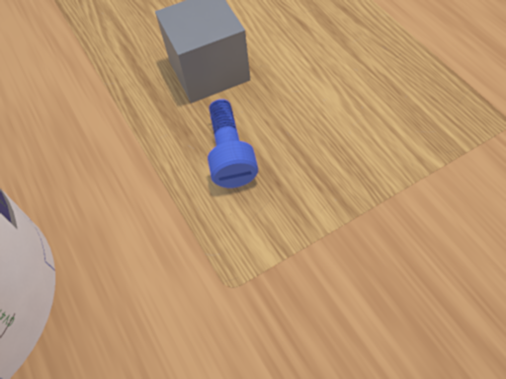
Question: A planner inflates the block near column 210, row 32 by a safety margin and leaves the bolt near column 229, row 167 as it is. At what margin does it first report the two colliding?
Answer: 1 inch

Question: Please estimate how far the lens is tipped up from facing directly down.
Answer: 31°

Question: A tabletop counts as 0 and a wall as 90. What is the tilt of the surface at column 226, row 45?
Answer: 90°

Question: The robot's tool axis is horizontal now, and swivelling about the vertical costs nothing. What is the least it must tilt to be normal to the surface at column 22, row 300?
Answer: 0°

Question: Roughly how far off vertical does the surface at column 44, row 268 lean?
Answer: 0°

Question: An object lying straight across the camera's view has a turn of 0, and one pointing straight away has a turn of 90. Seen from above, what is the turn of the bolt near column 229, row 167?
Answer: 78°

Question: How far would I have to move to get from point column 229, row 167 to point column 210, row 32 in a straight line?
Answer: 4 inches

